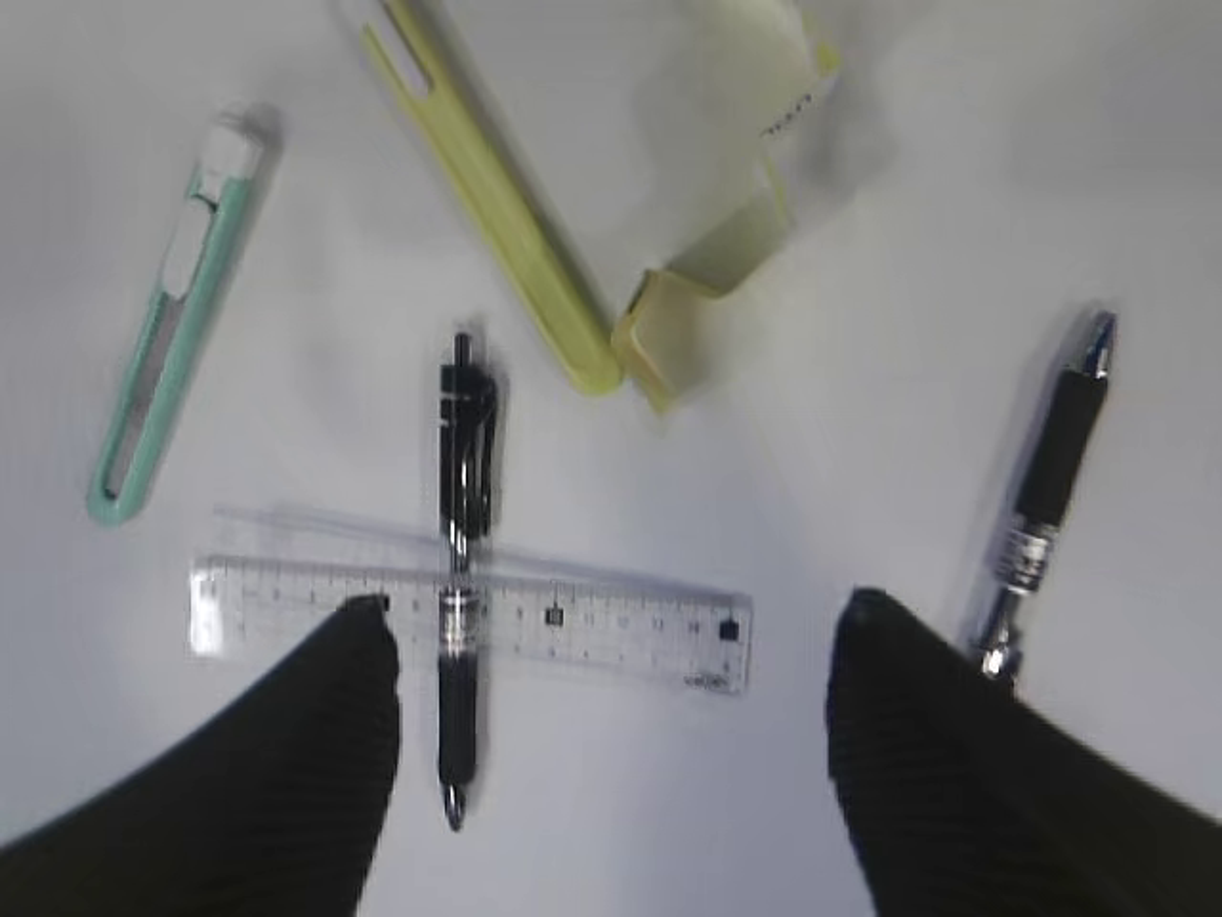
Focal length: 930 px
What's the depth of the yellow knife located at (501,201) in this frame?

That's 25.4 centimetres.

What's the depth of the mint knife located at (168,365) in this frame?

That's 28.6 centimetres.

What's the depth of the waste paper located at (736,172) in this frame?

That's 25.0 centimetres.

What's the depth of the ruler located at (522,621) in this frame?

That's 27.2 centimetres.

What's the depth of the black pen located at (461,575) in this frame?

That's 27.2 centimetres.

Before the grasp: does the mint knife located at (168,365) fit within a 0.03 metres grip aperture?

yes

